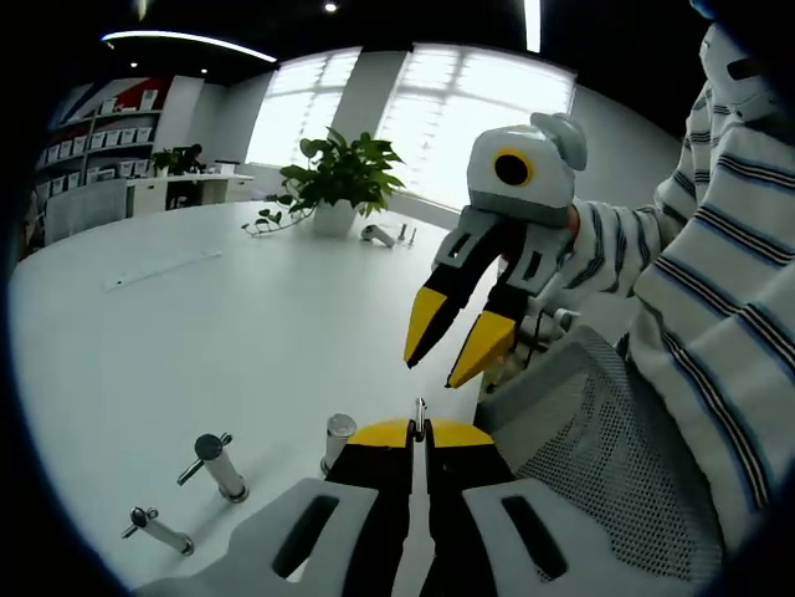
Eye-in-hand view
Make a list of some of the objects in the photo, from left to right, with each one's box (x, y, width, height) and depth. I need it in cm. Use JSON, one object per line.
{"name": "green potted plant", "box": [260, 128, 144, 108], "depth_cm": 71.3}
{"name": "silver metal cylinder", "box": [320, 413, 37, 62], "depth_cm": 15.4}

